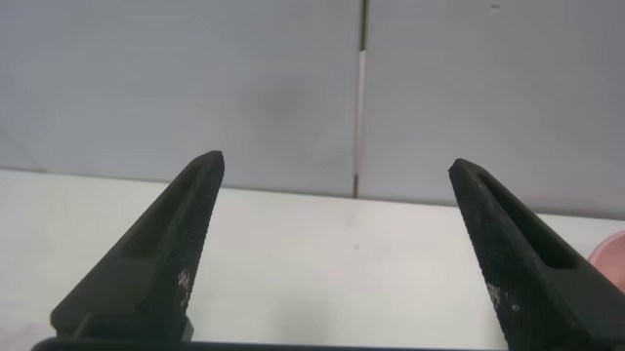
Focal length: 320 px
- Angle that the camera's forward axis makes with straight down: 41°
